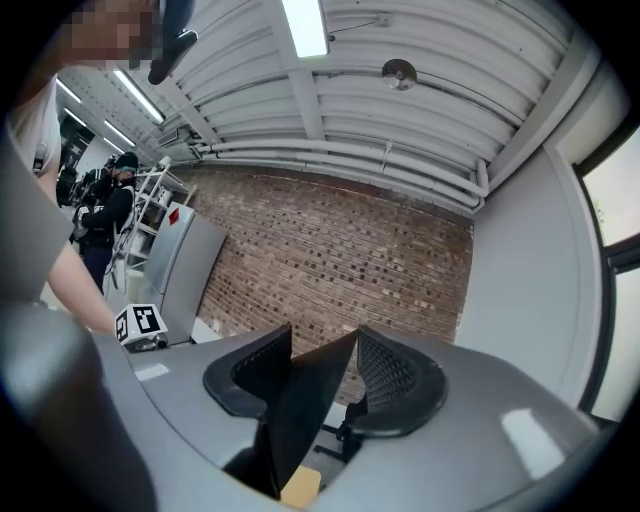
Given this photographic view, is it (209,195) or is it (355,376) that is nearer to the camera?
(355,376)

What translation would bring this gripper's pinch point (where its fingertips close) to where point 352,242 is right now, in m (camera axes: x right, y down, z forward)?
(0.297, -0.157, 1.315)

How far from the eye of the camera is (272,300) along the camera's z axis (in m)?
1.409

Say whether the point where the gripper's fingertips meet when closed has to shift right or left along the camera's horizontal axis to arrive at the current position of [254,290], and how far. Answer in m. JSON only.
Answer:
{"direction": "left", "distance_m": 0.698}

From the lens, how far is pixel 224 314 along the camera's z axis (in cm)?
145.0

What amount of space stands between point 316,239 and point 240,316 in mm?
1150

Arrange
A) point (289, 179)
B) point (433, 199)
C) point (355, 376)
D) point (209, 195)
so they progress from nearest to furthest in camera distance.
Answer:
point (355, 376), point (433, 199), point (289, 179), point (209, 195)

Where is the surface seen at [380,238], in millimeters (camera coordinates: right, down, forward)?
(559, -142, 1386)

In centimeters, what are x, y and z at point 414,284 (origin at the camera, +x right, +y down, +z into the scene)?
(83.7, 28.3, 122.8)

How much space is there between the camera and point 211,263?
154.0 centimetres

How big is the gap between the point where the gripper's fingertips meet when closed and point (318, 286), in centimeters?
129.0

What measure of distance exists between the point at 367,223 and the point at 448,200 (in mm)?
882

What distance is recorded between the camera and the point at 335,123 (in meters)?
1.315

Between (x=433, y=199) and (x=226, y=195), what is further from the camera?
(x=226, y=195)

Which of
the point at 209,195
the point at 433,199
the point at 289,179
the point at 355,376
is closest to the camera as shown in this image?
the point at 355,376

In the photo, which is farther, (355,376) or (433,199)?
(433,199)

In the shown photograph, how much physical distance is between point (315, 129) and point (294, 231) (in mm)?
1106

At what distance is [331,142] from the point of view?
1.210m

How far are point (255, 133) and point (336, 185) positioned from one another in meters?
1.474

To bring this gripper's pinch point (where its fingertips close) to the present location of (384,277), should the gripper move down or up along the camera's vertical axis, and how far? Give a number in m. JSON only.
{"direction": "down", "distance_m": 0.165}

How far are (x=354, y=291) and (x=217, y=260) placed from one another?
1.627 m

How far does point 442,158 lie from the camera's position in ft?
3.815

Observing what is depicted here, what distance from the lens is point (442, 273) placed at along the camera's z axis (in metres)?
1.204

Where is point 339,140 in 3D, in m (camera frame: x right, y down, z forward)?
(0.201, -1.320, 1.514)

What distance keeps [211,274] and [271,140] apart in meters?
1.710

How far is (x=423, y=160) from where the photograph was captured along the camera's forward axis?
1.306m

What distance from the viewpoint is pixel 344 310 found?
1.278 metres
